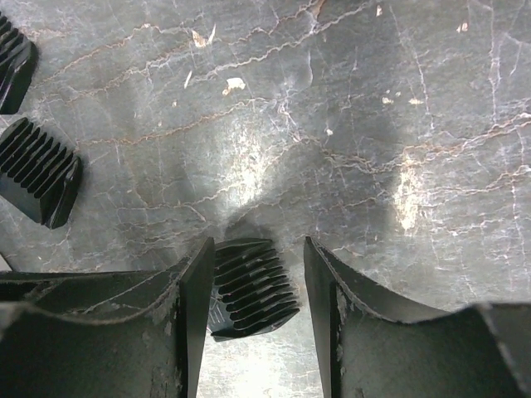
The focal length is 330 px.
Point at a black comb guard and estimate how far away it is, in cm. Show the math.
Pixel: (253, 298)
Edge pixels: (238, 239), (257, 334)
Size in pixels = sqrt((257 - 238)**2 + (334 - 239)**2) = 97 px
Physical size ~ 4.6 cm
Depth = focal length * physical size / size in pixels = 330 * 4.6 / 97 = 15.6 cm
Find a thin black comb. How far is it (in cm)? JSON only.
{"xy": [19, 54], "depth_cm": 16.2}
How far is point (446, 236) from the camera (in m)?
0.14
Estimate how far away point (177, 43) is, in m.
0.15
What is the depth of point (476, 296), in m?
0.14
